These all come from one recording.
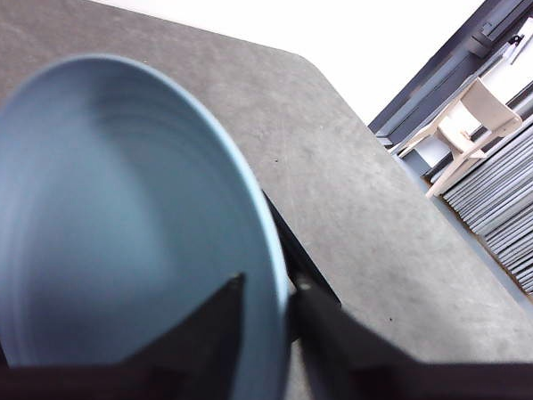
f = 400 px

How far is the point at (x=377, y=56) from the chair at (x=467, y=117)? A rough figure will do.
1747 millimeters.
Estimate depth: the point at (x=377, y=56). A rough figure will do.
1088 millimeters.
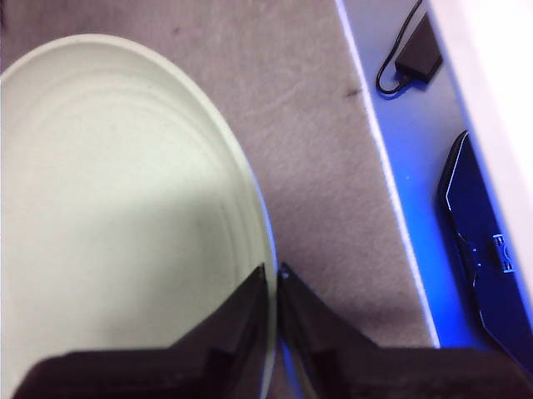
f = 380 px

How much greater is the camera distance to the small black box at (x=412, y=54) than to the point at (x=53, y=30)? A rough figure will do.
526 millimeters.
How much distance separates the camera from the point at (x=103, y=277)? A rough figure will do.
179 millimeters.
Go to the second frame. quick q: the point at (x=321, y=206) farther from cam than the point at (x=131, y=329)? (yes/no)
Yes.
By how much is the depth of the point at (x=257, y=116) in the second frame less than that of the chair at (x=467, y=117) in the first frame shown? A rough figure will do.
2271 millimeters.
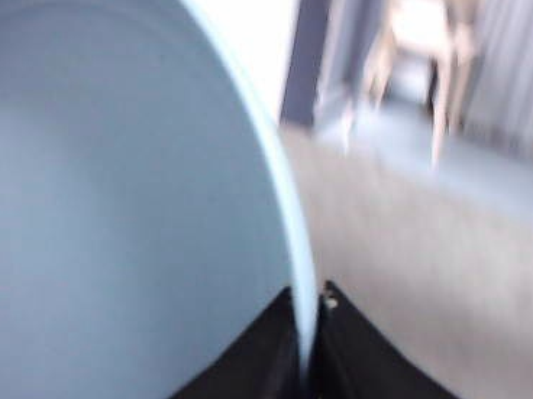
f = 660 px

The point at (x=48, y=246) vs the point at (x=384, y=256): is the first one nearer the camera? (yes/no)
Yes.
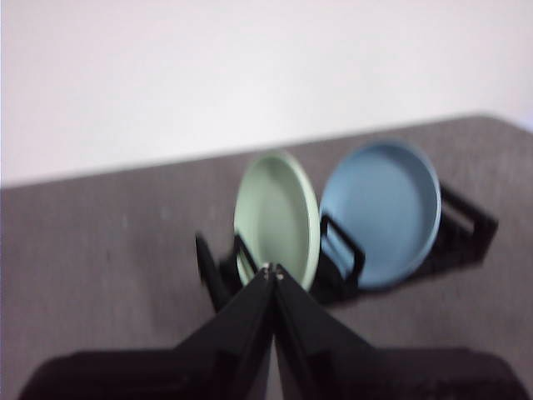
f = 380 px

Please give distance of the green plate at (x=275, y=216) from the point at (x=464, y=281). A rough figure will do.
276 millimeters.
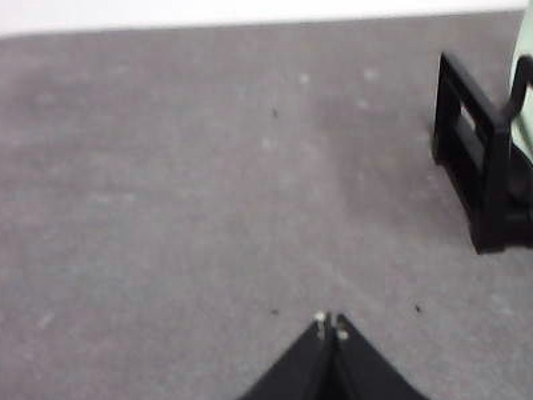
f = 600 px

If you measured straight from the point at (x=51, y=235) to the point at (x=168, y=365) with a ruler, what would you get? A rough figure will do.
137 millimeters.
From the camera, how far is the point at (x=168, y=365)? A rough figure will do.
279 millimeters.
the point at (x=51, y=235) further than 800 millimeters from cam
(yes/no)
No.
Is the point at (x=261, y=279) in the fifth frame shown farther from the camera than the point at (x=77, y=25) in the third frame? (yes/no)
Yes.
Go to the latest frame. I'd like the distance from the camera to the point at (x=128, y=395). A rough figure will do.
267 millimeters.
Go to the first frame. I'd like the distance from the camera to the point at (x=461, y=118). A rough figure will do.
2547 millimeters.
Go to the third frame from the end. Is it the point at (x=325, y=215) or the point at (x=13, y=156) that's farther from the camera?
The point at (x=325, y=215).
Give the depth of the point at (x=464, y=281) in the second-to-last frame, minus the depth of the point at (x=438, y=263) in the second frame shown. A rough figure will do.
-333 millimeters.
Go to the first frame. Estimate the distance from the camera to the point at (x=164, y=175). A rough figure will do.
156 millimeters.
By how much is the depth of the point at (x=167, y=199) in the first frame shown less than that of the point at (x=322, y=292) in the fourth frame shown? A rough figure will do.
317 millimeters.
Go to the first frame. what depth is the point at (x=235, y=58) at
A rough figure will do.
673 millimeters.
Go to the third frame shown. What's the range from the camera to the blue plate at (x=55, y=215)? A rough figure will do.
187 millimeters.
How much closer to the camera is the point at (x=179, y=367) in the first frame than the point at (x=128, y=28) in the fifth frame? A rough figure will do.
652 millimeters.
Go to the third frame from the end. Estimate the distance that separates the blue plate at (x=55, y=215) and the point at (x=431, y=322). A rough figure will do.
467 millimeters.
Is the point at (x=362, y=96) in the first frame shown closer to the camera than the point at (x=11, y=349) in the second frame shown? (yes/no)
No.
